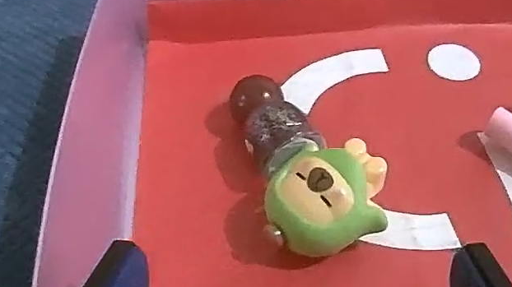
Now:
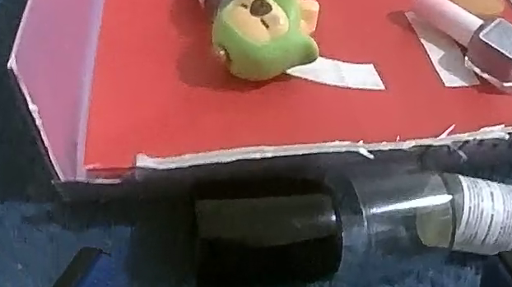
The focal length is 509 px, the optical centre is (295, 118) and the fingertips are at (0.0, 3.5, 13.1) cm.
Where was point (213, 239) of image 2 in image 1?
out of view
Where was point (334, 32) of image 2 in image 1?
[402, 175]
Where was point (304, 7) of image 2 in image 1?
[369, 170]
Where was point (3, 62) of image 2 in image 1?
[31, 233]
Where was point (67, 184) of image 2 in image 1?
out of view
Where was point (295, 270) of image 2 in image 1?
out of view
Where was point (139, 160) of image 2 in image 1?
out of view
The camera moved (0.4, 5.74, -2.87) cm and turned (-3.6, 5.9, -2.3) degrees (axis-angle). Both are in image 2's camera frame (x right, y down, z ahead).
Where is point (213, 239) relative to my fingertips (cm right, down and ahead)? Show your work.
In image 1: out of view, so can't triangulate
Depth by eye ≈ 14.0 cm
Right of the camera ≈ -2.3 cm
Down from the camera ≈ 3.5 cm
From the fingertips = (right, down, depth) − fingertips = (-2.3, 3.5, 14.0) − (0.0, 3.5, 13.1) = (-2.3, 0.0, 0.9) cm
Between the fingers? maybe
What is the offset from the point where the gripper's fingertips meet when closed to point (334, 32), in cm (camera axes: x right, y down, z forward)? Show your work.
In image 1: (402, 175)
Lens distortion: small
With the camera's turn undone = (402, 175) rotated by (3.6, -5.9, 2.3) degrees = (346, 145)
Disparity in y = 145 − 32 = 113 px
Pixels from centre = 145 − 118 = 27 px
Depth = (focal length × move down − pixels from centre × move ahead) ÷ disparity = (509 × 5.74 − 27 × (-2.87)) ÷ 113 = (2921.66 − (-77.49)) ÷ 113 = 2999.15 ÷ 113 = 26.5 cm
Right of the camera = (x − centre x) × depth ÷ focal length = (334 − 295) × 26.5 ÷ 509 = 2.0 cm
Down from the camera = (y − centre y) × depth ÷ focal length = (32 − 118) × 26.5 ÷ 509 = -4.5 cm
From the fingertips = (right, down, depth) − fingertips = (2.0, -4.5, 26.5) − (0.0, 3.5, 13.1) = (2.0, -8.0, 13.4) cm
Between the fingers? no
